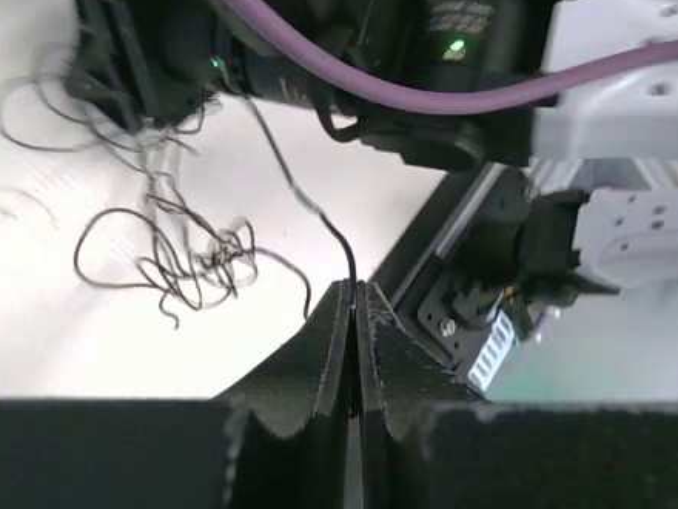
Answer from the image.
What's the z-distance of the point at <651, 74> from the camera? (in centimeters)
It's roughly 21.2 cm from the lens.

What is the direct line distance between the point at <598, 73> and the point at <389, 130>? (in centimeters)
The distance is about 8.3 cm.

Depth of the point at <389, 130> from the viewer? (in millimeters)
It's 249 mm away.

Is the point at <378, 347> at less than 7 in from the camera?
yes

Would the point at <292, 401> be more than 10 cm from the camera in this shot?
no

